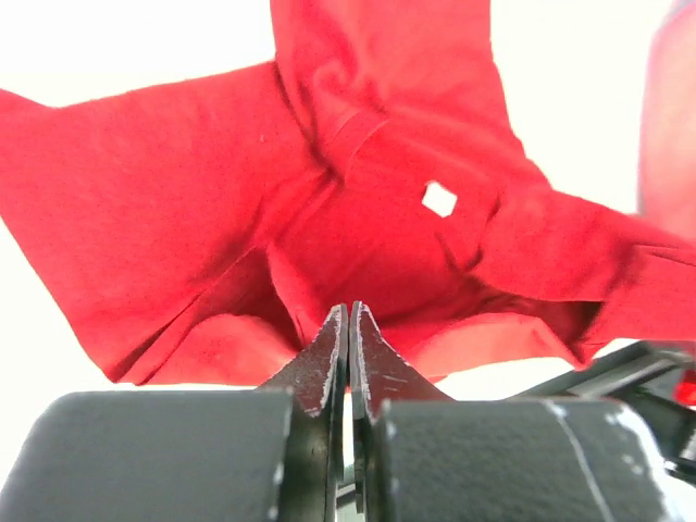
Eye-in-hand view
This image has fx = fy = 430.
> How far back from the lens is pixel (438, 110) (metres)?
about 0.344 m
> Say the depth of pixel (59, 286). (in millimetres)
about 267 mm
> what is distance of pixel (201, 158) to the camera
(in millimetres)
about 292 mm
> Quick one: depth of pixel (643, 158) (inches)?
about 18.6 in
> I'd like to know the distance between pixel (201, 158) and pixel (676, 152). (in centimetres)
about 49.3 cm
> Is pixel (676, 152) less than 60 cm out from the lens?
yes
